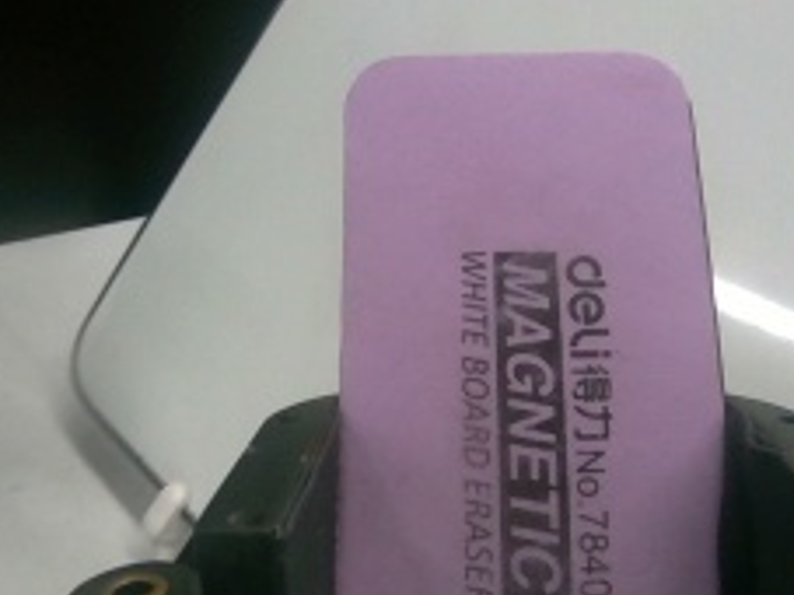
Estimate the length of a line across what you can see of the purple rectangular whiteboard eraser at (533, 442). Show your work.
Real span ≈ 4.5 cm
Edge pixels: (344, 442), (718, 442)
Span in pixels = 718 - 344 = 374 px
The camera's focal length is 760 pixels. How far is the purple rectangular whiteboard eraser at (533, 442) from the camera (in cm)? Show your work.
Distance = focal length * real span / span in pixels = 760 * 4.5 / 374 = 9.1 cm
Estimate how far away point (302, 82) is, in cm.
33.1
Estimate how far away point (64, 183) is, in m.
0.68
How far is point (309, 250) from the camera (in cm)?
30.0
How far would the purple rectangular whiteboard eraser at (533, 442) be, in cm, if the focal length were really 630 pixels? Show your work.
Distance = focal length * real span / span in pixels = 630 * 4.5 / 374 = 7.6 cm
